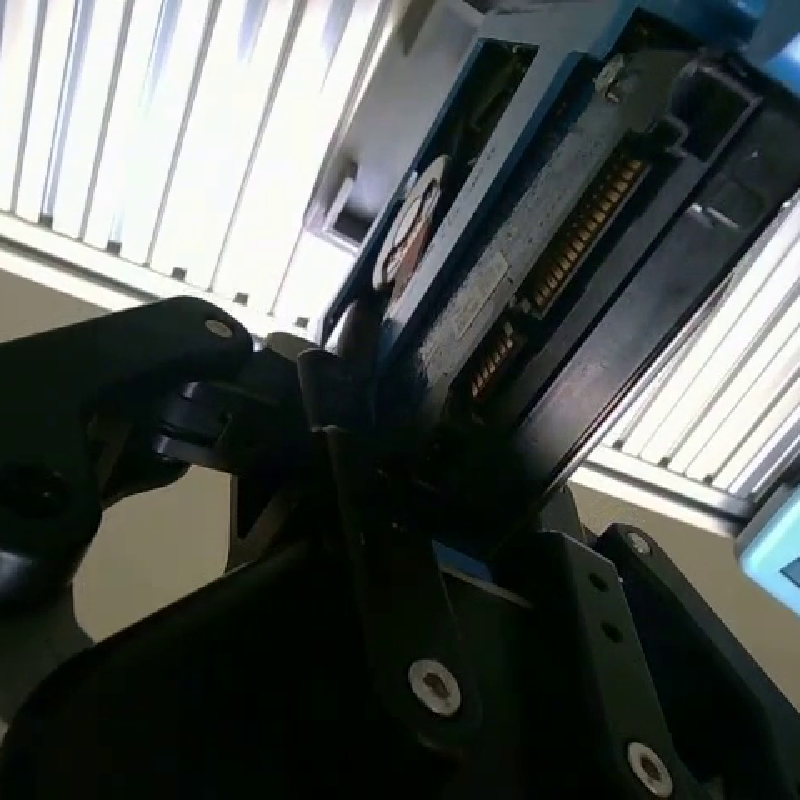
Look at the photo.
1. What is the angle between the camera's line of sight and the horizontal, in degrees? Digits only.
59
